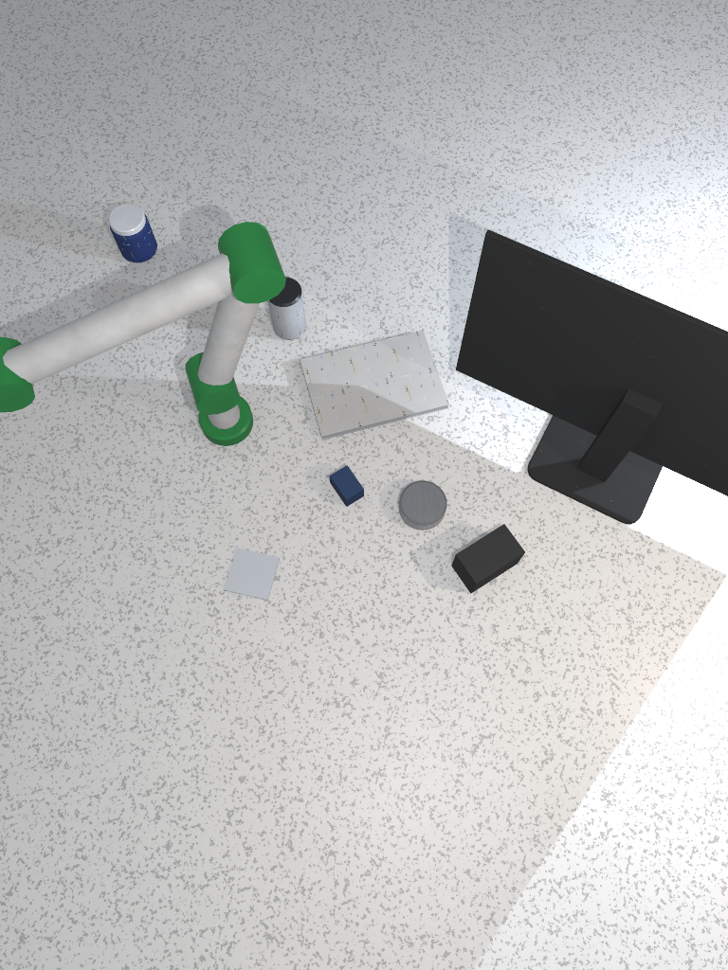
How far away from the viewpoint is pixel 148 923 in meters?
1.170

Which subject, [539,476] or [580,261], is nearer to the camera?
[539,476]

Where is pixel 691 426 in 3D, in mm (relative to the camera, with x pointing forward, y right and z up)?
(1187, 502, 89)

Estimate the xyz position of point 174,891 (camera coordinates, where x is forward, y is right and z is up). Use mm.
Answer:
(1185, -289, -623)

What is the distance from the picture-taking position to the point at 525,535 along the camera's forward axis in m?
1.389

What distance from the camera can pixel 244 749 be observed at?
125.9cm

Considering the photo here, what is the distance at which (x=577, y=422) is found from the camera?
133.7 cm

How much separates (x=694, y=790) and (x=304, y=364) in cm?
100.0

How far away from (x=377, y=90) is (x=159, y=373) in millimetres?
852

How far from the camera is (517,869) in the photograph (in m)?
1.196

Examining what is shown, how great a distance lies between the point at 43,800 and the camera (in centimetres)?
123.2

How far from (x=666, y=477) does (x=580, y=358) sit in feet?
1.260

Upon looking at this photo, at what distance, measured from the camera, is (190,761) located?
1253 mm

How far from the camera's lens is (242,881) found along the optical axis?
119.0 cm

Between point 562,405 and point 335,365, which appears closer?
point 562,405

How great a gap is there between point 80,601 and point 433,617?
614mm

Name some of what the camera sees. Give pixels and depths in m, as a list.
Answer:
- can (288,311): 1.440 m

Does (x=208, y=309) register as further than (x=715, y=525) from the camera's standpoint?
Yes
